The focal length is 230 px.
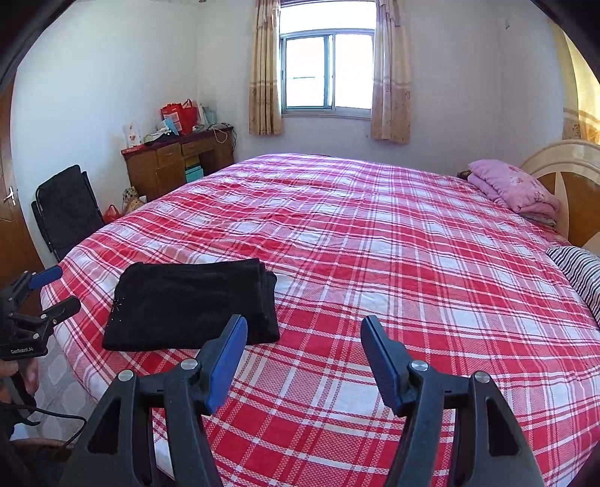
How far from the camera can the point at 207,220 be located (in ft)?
1.961

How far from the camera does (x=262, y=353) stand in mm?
276

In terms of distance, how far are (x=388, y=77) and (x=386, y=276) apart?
2.008 metres

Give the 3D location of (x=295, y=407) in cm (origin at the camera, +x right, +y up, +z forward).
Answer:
(-0.7, -16.6, 21.8)

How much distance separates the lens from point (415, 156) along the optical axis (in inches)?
72.95

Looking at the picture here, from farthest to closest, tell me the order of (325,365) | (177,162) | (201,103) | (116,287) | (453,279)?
(201,103)
(177,162)
(453,279)
(116,287)
(325,365)

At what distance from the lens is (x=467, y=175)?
1.344 meters

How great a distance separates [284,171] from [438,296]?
2.890 ft

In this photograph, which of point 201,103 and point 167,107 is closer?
point 167,107

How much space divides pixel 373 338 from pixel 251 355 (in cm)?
22.0

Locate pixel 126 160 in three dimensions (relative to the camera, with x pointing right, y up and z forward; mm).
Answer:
(-1720, 955, 1620)

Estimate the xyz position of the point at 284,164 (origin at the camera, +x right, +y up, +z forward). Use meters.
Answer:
(-0.096, 0.507, 1.176)

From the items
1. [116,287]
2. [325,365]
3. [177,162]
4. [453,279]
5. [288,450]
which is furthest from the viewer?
[177,162]

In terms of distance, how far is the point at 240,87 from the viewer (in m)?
2.032

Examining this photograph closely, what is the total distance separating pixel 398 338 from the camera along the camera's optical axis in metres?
0.284

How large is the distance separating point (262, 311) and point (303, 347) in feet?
0.231

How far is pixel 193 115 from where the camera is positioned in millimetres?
2015

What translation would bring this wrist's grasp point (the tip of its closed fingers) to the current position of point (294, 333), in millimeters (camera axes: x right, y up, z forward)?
(-12, -67, 175)

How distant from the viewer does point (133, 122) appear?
57.00 inches

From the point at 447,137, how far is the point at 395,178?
52.16 inches

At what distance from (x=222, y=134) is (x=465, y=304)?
260.7 centimetres

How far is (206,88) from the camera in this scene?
2120 mm

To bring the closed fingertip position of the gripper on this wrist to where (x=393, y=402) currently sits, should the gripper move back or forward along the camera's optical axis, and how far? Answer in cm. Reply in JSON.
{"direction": "back", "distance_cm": 6.5}

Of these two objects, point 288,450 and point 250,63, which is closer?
point 288,450

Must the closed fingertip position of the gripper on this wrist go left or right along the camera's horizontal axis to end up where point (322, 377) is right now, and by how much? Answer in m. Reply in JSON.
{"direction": "right", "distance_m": 0.023}

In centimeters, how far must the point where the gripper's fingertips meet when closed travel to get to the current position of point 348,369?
16.9
